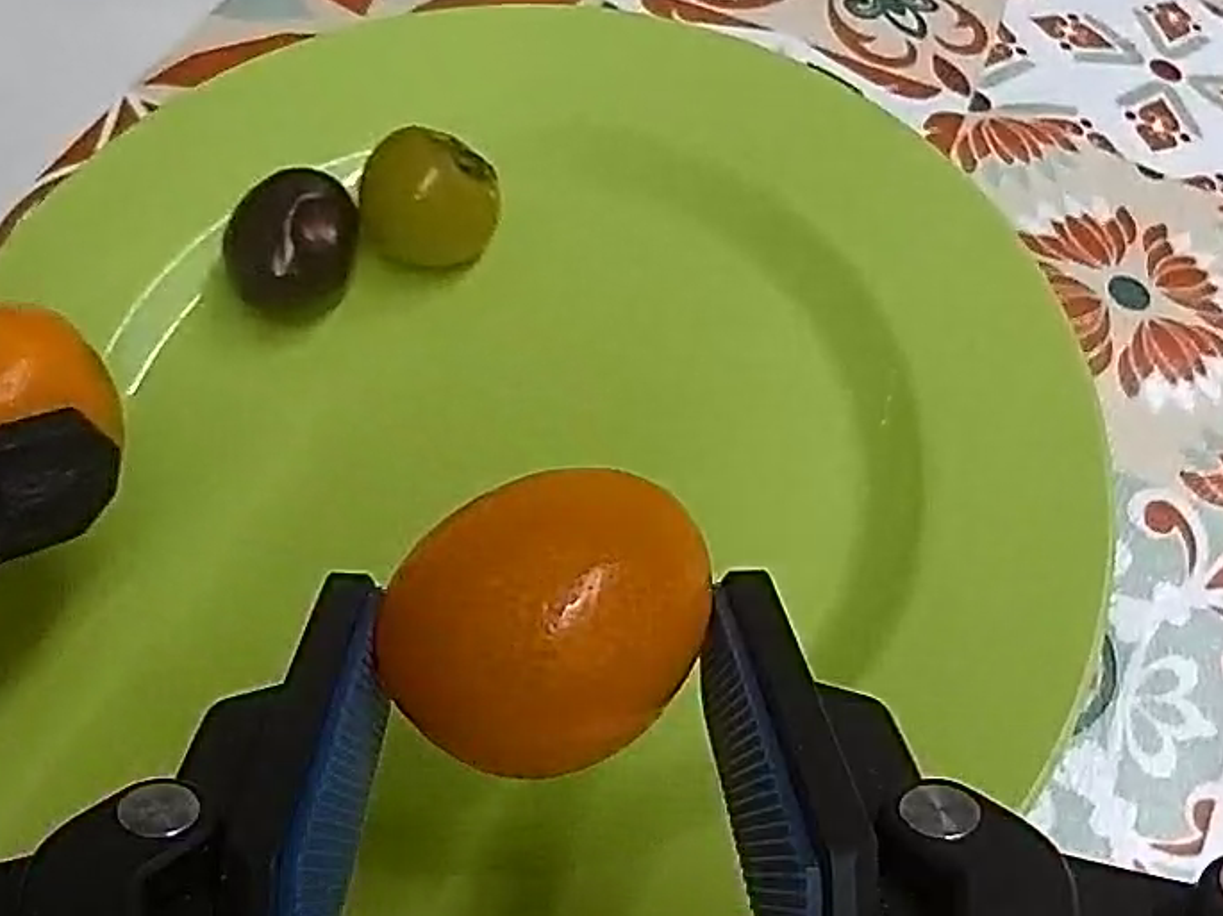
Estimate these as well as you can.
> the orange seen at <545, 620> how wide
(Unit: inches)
1.5in
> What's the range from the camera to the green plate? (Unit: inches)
8.6in
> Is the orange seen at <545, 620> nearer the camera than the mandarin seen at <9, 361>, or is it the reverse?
the orange
